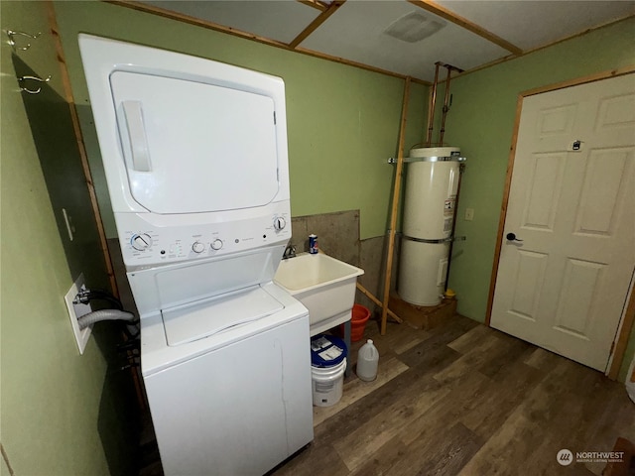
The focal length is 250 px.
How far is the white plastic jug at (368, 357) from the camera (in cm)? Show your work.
Edges: (370, 339), (365, 381)
True span ≈ 31.2 cm
Apparent span = √((370 − 365)² + (381 − 339)²) = 42 px
Distance = focal length × true span ÷ apparent span = 250 × 31.2 ÷ 42 = 185.7 cm
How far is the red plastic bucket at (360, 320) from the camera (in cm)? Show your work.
Edges: (362, 304), (357, 341)
True span ≈ 32.0 cm
Apparent span = √((362 − 357)² + (341 − 304)²) = 37 px
Distance = focal length × true span ÷ apparent span = 250 × 32.0 ÷ 37 = 216.2 cm
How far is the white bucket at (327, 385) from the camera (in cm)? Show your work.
Edges: (345, 357), (314, 405)
True span ≈ 36.7 cm
Apparent span = √((345 − 314)² + (405 − 357)²) = 57 px
Distance = focal length × true span ÷ apparent span = 250 × 36.7 ÷ 57 = 161.0 cm
